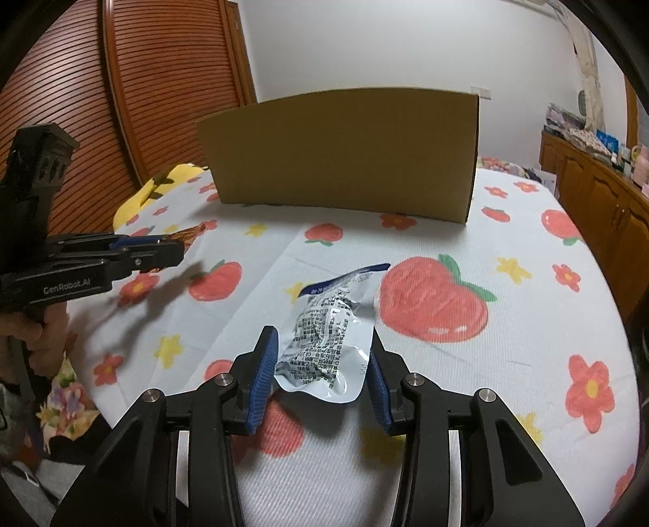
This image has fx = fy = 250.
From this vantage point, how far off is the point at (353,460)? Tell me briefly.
I'd say 8.4 centimetres.

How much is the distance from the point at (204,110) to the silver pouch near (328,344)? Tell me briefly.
It comes to 119.3 centimetres.

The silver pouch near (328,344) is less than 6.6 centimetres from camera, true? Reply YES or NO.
NO.

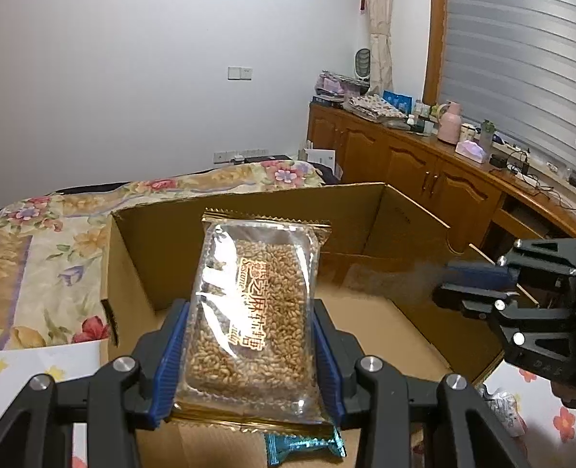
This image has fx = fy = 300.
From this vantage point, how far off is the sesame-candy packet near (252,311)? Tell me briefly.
I'd say 10.3 centimetres.

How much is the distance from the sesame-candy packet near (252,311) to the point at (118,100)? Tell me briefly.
It comes to 189.5 centimetres.

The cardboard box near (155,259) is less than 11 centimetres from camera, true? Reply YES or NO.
NO.

